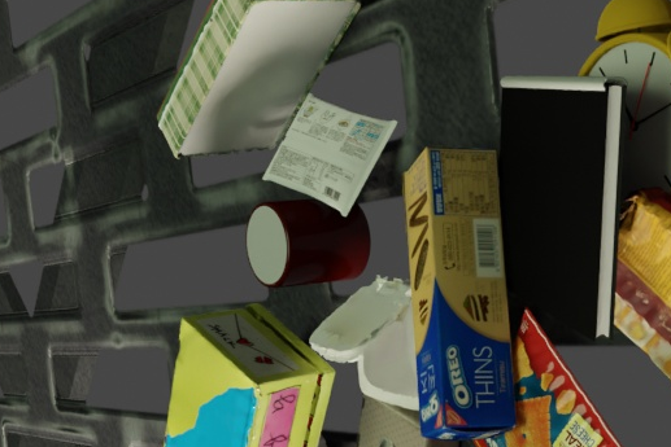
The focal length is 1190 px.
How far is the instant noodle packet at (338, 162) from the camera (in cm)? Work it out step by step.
Endpoints: (350, 111), (306, 196)
Physical size: about 8.1 cm
Size in pixels = sqrt((350 - 306)^2 + (196 - 111)^2) = 96 px
Depth = focal length * physical size / size in pixels = 1190 * 8.1 / 96 = 100.4 cm
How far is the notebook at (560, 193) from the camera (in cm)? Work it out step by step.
Endpoints: (563, 78), (555, 342)
Physical size: about 17.0 cm
Size in pixels = sqrt((563 - 555)^2 + (342 - 78)^2) = 264 px
Depth = focal length * physical size / size in pixels = 1190 * 17.0 / 264 = 76.6 cm
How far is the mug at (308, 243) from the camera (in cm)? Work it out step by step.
Endpoints: (245, 243), (371, 243)
Physical size: about 10.9 cm
Size in pixels = 371 - 245 = 126 px
Depth = focal length * physical size / size in pixels = 1190 * 10.9 / 126 = 102.9 cm
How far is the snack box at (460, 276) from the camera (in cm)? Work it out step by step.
Endpoints: (447, 148), (470, 440)
Physical size: about 21.0 cm
Size in pixels = sqrt((470 - 447)^2 + (440 - 148)^2) = 293 px
Depth = focal length * physical size / size in pixels = 1190 * 21.0 / 293 = 85.3 cm
